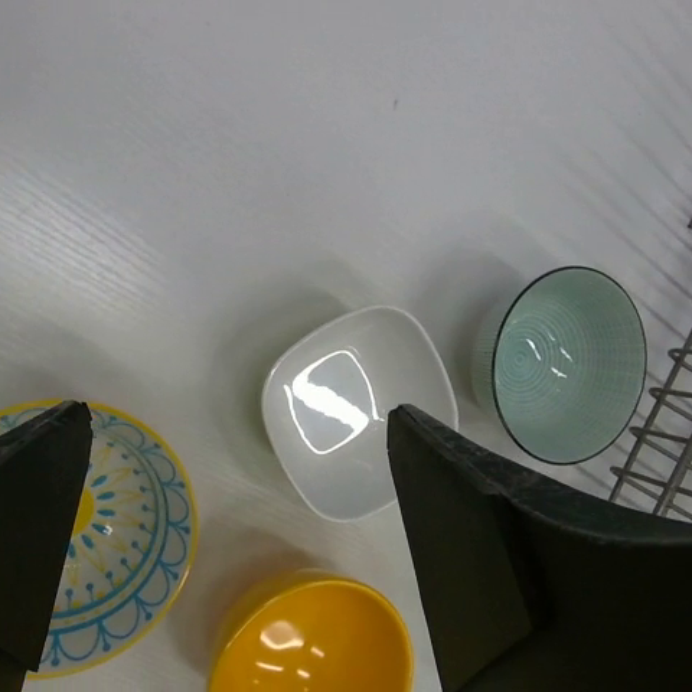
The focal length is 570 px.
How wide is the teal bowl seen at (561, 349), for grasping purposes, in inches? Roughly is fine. 4 in
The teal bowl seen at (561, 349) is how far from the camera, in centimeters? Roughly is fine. 35 cm
